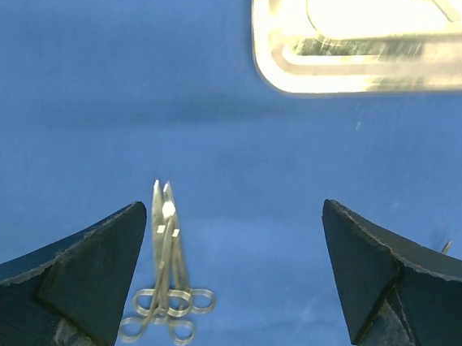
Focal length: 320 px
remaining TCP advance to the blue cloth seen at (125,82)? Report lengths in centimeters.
That'd be 10.3 centimeters.
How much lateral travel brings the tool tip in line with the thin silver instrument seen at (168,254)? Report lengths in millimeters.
It comes to 62 millimeters left.
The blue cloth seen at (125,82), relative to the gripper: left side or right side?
The answer is left.
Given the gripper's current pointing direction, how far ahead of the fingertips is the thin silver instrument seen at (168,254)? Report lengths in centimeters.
3.4 centimeters along the approach axis.
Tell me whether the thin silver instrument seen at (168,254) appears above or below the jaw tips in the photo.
In the photo, the thin silver instrument seen at (168,254) is below the jaw tips.
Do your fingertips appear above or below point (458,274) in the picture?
In the picture, the fingertips are above point (458,274).
